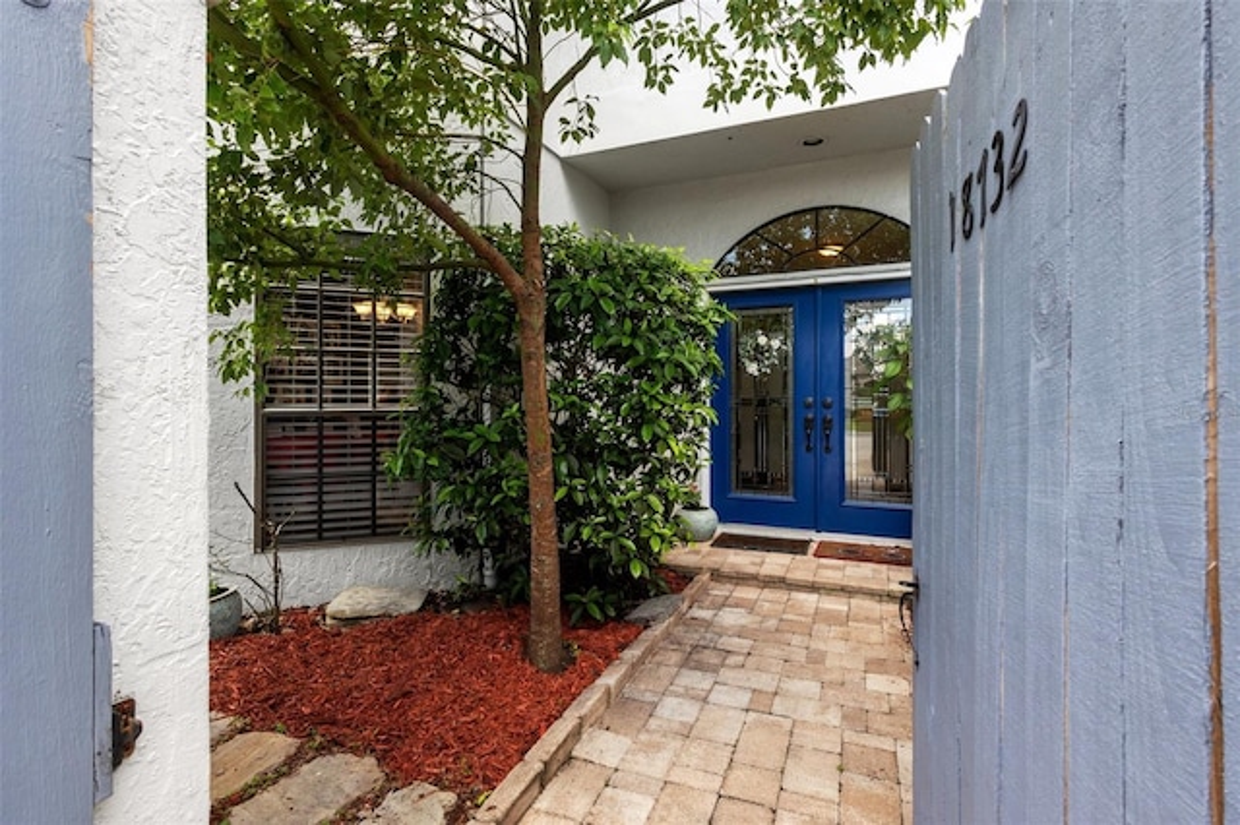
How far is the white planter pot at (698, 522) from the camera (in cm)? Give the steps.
Edges: (677, 521), (719, 521)
Physical span ≈ 34.7 cm
Span in the image = 719 - 677 = 42 px
Focal length ≈ 570 px
Depth = focal length · physical span / span in the image = 570 · 34.7 / 42 = 470.9 cm
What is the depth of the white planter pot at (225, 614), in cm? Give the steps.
Edges: (225, 588), (225, 639)
Physical span ≈ 26.7 cm
Span in the image = 639 - 588 = 51 px
Depth = focal length · physical span / span in the image = 570 · 26.7 / 51 = 298.4 cm
